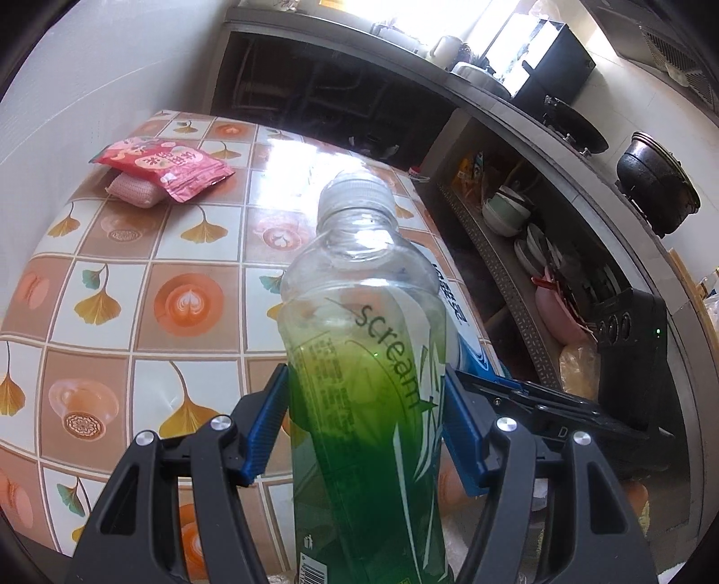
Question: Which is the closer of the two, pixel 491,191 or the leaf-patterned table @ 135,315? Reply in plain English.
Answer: Looking at pixel 491,191 and the leaf-patterned table @ 135,315, the camera sits closer to the leaf-patterned table @ 135,315.

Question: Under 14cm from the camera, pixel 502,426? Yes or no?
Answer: Yes.

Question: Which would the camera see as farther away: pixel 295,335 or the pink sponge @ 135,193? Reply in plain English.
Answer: Given pixel 295,335 and the pink sponge @ 135,193, the farther one from the lens is the pink sponge @ 135,193.

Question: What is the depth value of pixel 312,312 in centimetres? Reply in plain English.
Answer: The camera depth at pixel 312,312 is 8.6cm.

